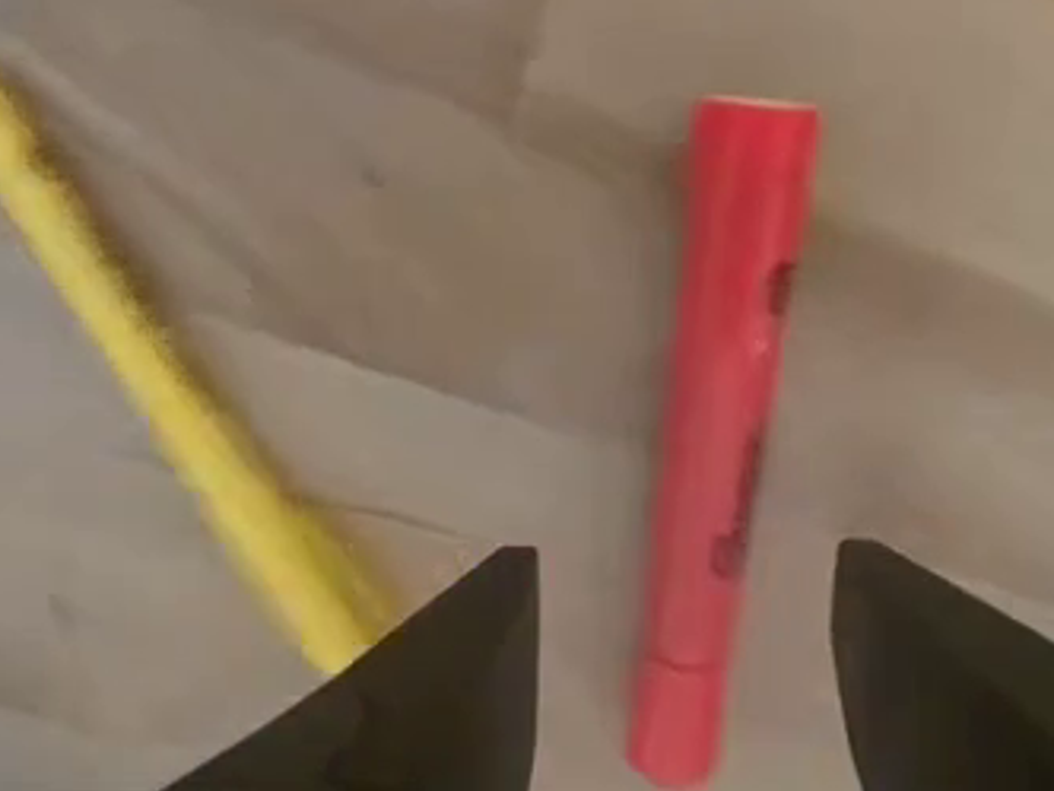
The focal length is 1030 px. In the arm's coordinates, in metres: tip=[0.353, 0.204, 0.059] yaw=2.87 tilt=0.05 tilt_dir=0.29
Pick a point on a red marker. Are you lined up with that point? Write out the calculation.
Red marker: at (722, 436)
Going straight down, the gripper lands at: (682, 397)
Offset right in the image ≈ 0.006 m
Offset up in the image ≈ -0.006 m
Image right, in the arm's axes = (cos(yaw), sin(yaw)) = (cos(2.87), sin(2.87)) = (-0.963, 0.268)
Image up, in the arm's axes = (-sin(yaw), cos(yaw)) = (-0.268, -0.963)
Move = offset right * image right + offset up * image up = 0.006 * (-0.963, 0.268) + (-0.006) * (-0.268, -0.963) = (-0.004, 0.007) m
Goal = tip + move = (0.353, 0.204) + (-0.004, 0.007) = (0.349, 0.211) m
Length of the move = sqrt((-0.004)^2 + 0.007^2) = 0.008 m
Lined up (within 0.02 m)? 0.008 < 0.02, so yes
